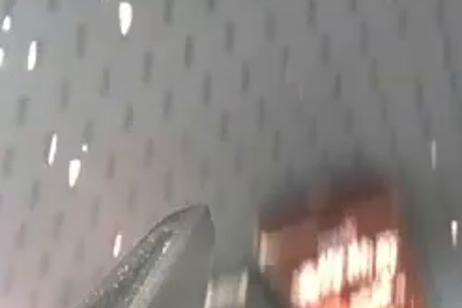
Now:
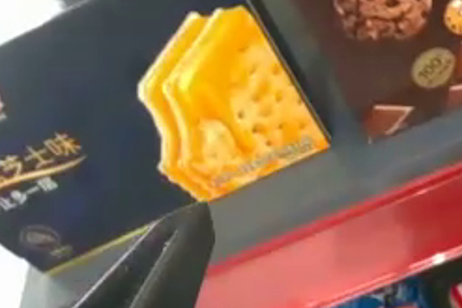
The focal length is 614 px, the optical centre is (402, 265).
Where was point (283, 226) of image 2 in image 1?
out of view
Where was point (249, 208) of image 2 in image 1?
out of view
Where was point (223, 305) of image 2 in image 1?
out of view
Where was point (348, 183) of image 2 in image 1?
out of view
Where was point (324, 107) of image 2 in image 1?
out of view
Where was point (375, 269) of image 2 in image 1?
out of view
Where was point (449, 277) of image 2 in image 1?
out of view
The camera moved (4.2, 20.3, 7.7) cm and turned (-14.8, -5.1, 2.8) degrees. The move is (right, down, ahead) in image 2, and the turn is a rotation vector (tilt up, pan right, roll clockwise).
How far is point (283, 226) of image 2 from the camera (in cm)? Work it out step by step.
Match in image 1: out of view, so can't triangulate
Depth ≈ 27.0 cm
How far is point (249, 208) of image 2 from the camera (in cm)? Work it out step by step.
Match in image 1: out of view, so can't triangulate
Depth ≈ 28.2 cm
